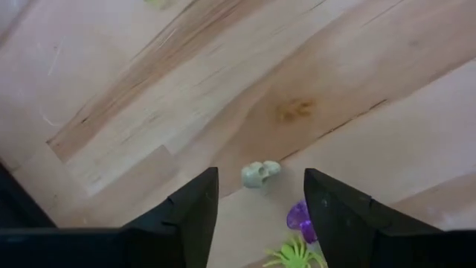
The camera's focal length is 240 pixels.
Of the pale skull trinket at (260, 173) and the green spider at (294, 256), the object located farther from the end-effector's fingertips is the green spider.
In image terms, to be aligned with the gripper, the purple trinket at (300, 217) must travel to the left.
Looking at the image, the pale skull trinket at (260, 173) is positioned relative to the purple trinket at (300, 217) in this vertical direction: up.
